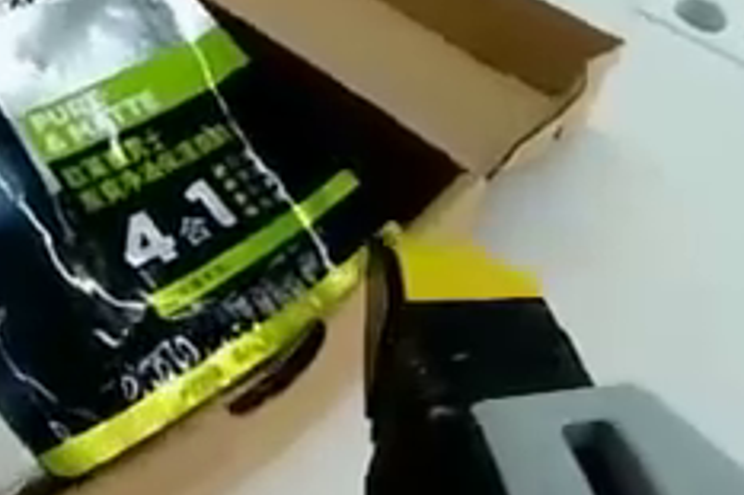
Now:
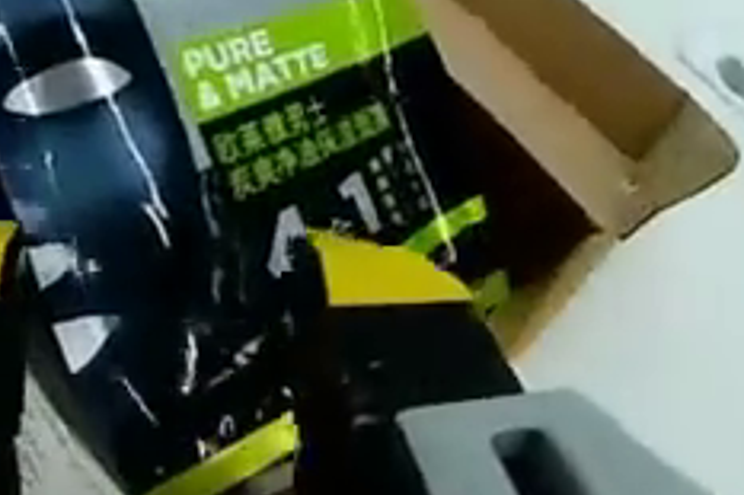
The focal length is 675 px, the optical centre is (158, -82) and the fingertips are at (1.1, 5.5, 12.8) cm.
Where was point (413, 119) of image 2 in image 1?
[249, 132]
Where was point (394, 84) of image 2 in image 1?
[227, 108]
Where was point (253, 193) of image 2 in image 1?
[103, 206]
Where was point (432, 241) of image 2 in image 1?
[294, 226]
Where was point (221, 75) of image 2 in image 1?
[64, 127]
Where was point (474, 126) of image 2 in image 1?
[346, 103]
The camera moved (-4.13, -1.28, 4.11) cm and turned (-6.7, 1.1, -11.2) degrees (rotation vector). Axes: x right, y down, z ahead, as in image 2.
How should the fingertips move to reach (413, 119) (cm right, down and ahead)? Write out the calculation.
In image 1: (249, 132)
Lens distortion: too large to triangulate
Depth by eye ≈ 15.5 cm
Right of the camera ≈ 6.4 cm
Down from the camera ≈ 5.0 cm
From the fingertips = (right, down, depth) - fingertips = (6.4, 5.0, 15.5) - (1.1, 5.5, 12.8) = (5.3, -0.5, 2.7) cm
If I closed now, would that point be between the fingertips? no
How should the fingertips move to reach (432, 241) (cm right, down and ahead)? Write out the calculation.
In image 1: (294, 226)
Lens distortion: too large to triangulate
Depth by eye ≈ 14.2 cm
Right of the camera ≈ 6.7 cm
Down from the camera ≈ 7.9 cm
From the fingertips = (right, down, depth) - fingertips = (6.7, 7.9, 14.2) - (1.1, 5.5, 12.8) = (5.6, 2.4, 1.4) cm
If I closed now, would that point be between the fingertips? no
